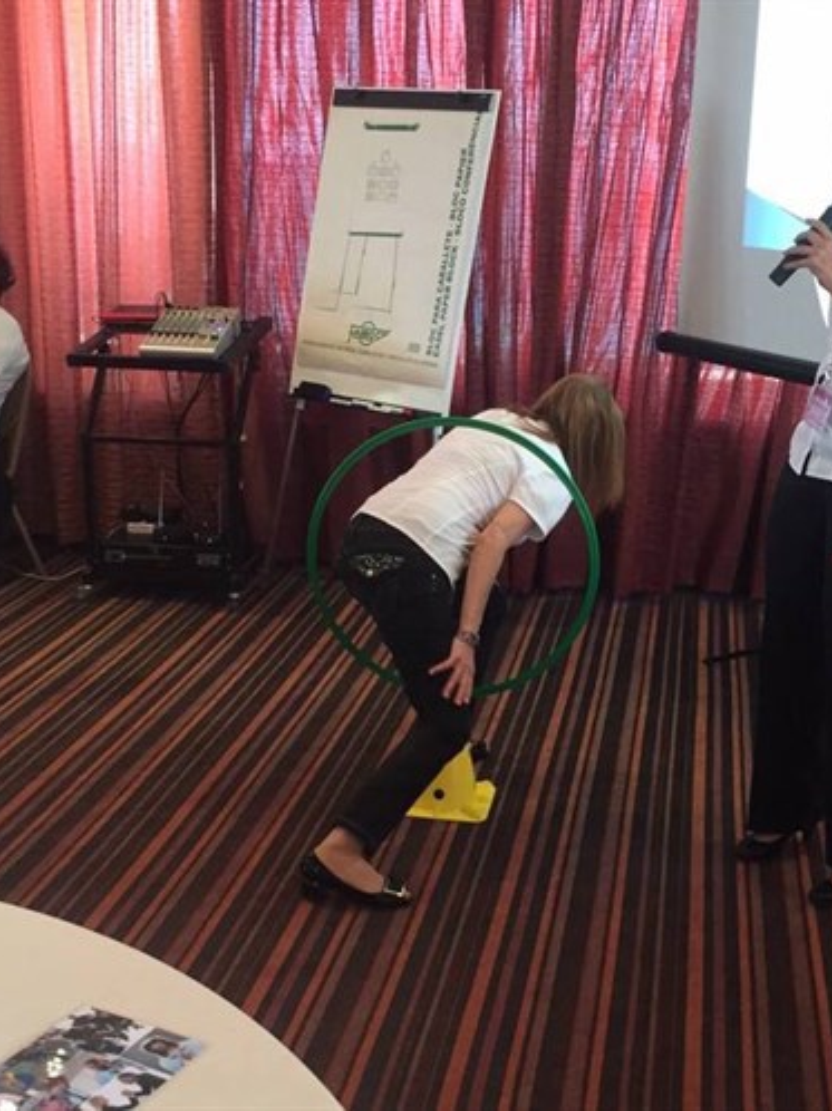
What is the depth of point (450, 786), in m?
2.838
